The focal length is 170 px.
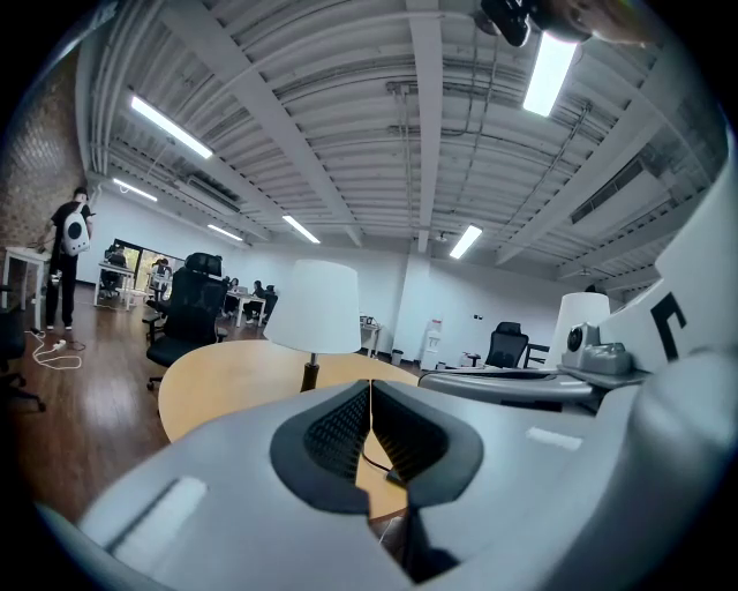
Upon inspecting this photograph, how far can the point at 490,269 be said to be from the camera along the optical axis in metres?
3.675

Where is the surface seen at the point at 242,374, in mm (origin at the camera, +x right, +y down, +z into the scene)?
(-394, 253, 450)

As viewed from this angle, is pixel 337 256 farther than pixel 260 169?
Yes

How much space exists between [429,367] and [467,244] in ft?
8.746

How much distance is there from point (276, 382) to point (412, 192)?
9.929ft

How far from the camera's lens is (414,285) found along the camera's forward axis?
157.49 inches

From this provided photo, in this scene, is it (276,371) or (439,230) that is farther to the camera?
(439,230)

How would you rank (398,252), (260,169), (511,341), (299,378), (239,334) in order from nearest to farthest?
(299,378)
(511,341)
(260,169)
(239,334)
(398,252)

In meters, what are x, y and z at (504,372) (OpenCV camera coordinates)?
(0.101, 0.058, 0.103)

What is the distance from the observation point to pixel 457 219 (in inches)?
115.39

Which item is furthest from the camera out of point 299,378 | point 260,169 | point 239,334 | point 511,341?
point 239,334

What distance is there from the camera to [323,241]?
4.870 meters

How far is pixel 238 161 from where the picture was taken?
2.108m

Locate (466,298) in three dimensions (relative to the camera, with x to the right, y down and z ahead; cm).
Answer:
(231.8, 9.4, 375.3)

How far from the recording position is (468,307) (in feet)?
12.189

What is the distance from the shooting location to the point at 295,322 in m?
0.284

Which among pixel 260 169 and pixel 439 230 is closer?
pixel 260 169

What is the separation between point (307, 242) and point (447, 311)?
4.330 m

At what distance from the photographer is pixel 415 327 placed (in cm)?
390.6

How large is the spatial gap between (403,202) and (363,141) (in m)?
1.354

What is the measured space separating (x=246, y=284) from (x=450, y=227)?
6285 mm

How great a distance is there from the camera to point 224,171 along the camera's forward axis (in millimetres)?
2159

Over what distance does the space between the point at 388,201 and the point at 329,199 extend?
105.5cm
